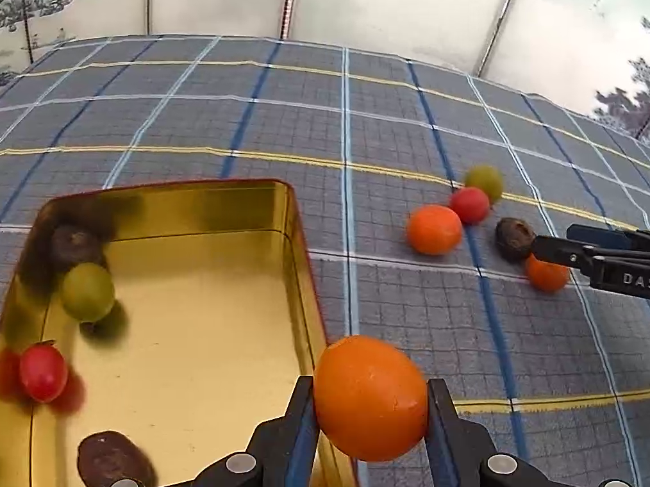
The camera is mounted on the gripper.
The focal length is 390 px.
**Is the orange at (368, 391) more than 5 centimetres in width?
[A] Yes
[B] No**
[B] No

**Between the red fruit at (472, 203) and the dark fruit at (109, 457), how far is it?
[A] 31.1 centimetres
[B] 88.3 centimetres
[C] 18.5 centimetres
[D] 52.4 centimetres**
[A] 31.1 centimetres

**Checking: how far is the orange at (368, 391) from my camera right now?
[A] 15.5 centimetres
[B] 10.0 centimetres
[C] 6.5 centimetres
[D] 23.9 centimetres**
[B] 10.0 centimetres

